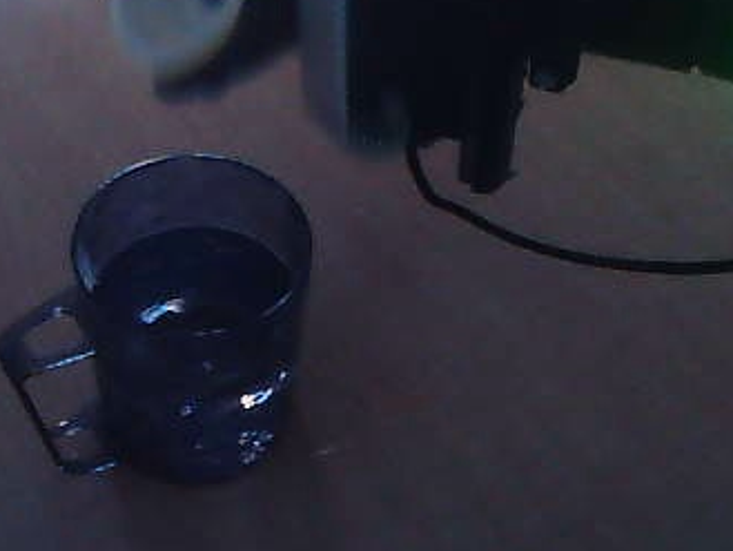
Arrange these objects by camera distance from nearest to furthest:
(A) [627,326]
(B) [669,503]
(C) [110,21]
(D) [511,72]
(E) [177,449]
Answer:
(D) [511,72]
(E) [177,449]
(B) [669,503]
(A) [627,326]
(C) [110,21]

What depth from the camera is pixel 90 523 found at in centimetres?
35.6

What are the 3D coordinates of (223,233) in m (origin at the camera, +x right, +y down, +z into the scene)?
(-0.049, -0.015, 0.344)

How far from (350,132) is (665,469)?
0.675 feet

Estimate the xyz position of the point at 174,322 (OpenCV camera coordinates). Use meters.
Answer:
(-0.066, 0.016, 0.347)

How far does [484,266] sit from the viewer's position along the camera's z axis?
0.450 m

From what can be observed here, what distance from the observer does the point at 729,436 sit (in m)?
0.415

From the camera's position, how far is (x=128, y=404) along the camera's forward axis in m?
0.330

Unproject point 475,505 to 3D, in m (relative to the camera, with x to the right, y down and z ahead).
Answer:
(0.040, 0.085, 0.381)

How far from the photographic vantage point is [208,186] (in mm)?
336

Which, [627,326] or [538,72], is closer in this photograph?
[538,72]

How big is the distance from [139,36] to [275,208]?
7.2cm

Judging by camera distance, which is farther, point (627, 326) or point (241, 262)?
point (627, 326)

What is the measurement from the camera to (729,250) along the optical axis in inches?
18.66

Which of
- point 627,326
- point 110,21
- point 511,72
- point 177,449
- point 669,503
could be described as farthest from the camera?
point 110,21

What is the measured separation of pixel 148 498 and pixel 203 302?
74 millimetres

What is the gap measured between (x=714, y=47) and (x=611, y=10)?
0.031 metres

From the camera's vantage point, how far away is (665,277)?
46.0cm

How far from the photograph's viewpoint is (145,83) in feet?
1.613

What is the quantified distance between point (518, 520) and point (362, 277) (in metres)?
0.121

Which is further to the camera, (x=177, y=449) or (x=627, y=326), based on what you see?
(x=627, y=326)

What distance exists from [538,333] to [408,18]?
19.7 cm

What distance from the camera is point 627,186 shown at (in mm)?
490
